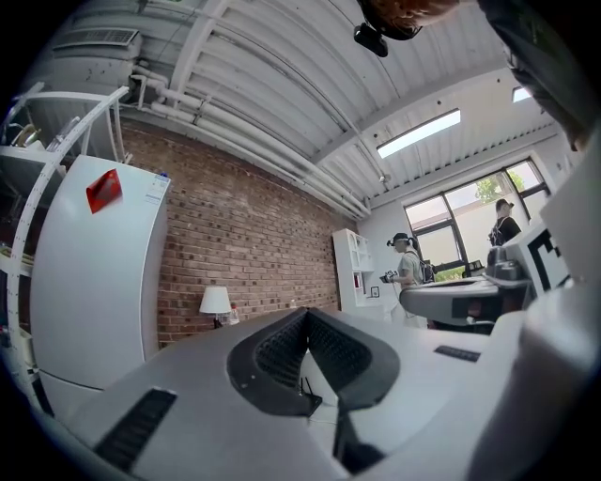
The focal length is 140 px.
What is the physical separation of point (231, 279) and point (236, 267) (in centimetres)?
11.2

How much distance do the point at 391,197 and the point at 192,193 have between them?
3423 millimetres

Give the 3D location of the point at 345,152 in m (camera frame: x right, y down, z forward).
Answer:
(0.676, -1.320, 1.928)

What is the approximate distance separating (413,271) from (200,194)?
2.161 m

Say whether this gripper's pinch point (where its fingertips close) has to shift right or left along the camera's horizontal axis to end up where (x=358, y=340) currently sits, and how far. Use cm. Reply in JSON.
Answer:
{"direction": "right", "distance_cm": 1.9}

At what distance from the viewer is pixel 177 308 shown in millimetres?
733

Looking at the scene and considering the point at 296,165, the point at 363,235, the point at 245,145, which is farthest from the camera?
the point at 363,235

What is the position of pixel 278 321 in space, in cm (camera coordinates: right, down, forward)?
(-1.5, 5.5, 8.4)

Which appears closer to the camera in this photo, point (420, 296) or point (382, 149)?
point (420, 296)

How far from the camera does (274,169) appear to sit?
1.761 metres

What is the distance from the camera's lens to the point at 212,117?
986 millimetres

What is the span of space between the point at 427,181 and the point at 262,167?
309.3cm

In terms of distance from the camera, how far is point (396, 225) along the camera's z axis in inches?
103.08

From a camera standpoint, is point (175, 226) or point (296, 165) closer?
point (175, 226)

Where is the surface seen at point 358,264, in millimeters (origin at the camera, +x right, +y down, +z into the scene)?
(880, 402, 2071)

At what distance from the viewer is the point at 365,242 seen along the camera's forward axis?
2611mm

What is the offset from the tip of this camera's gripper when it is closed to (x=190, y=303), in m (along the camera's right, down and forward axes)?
(-0.798, 0.414, 0.693)

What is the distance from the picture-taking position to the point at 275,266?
142.6 cm

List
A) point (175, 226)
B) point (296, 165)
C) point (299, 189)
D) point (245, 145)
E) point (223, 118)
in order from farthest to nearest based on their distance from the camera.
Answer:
point (299, 189) > point (296, 165) > point (245, 145) > point (223, 118) > point (175, 226)

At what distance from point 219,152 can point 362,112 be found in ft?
5.718

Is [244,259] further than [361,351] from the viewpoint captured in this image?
Yes

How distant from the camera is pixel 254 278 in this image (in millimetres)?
1229

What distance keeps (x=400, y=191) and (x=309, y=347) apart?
3474 millimetres

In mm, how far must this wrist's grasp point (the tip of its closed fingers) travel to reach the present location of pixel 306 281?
1631

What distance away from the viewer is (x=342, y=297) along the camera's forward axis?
1.910 metres

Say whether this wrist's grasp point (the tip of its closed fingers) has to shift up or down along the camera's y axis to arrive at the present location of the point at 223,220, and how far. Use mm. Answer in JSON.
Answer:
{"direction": "up", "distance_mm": 216}

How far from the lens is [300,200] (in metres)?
2.053
